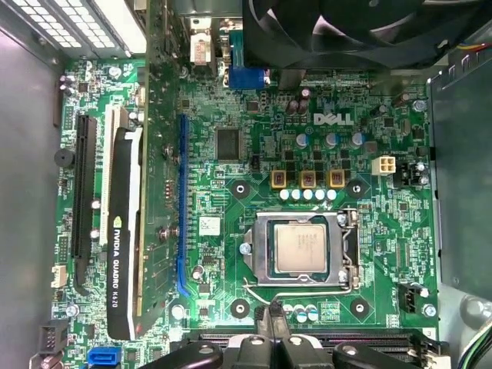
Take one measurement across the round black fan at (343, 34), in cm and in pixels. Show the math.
True size ≈ 9.4 cm
Endpoints: (244, 34), (470, 34)
Size in the image = 470 − 244 = 226 px
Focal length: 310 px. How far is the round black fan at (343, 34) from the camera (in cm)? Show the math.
Depth = focal length × true size ÷ size in the image = 310 × 9.4 ÷ 226 = 12.9 cm
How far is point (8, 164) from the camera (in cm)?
16.7
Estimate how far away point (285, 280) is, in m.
0.19
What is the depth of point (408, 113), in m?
0.20
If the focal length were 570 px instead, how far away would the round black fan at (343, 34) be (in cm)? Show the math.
Depth = focal length × true size ÷ size in the image = 570 × 9.4 ÷ 226 = 23.7 cm
